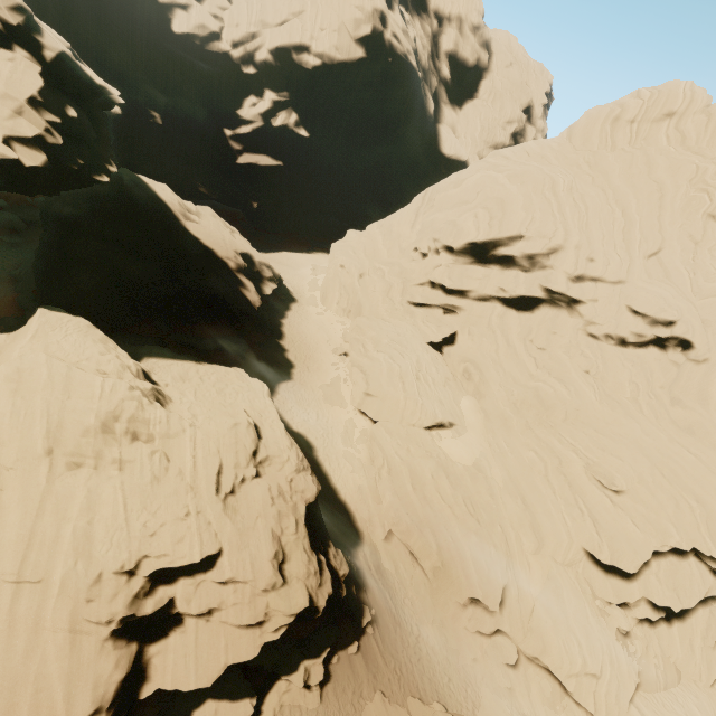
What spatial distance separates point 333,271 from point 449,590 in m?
34.5

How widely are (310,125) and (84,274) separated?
44.8 meters

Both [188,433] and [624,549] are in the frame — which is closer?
[188,433]

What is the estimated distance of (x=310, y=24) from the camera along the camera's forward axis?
5050cm

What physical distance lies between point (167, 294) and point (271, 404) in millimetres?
15295

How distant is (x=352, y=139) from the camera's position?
208 ft

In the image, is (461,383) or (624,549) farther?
(461,383)

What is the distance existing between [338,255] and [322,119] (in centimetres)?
2909

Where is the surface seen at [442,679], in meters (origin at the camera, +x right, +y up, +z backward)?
(5.01, -19.09, -21.25)

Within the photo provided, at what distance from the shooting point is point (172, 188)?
169 feet

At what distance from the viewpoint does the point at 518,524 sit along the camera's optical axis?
84.5 feet

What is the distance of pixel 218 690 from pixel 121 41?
66.0 meters

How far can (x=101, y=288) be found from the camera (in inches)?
1083

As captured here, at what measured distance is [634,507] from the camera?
2534cm

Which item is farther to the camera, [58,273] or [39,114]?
[58,273]

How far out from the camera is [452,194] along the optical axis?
122 ft

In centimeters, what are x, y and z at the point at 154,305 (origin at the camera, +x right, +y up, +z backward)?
(-1723, 441, -3038)

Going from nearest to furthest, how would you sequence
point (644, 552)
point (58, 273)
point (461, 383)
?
point (644, 552) < point (58, 273) < point (461, 383)

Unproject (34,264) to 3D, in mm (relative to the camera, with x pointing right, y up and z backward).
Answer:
(-23889, 6890, -26406)

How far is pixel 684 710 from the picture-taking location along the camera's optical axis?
24.1 meters

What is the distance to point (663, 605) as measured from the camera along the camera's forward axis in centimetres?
2436

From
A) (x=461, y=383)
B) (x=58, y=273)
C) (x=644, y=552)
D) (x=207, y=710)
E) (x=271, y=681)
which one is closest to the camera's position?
(x=207, y=710)

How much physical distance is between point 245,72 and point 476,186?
135ft
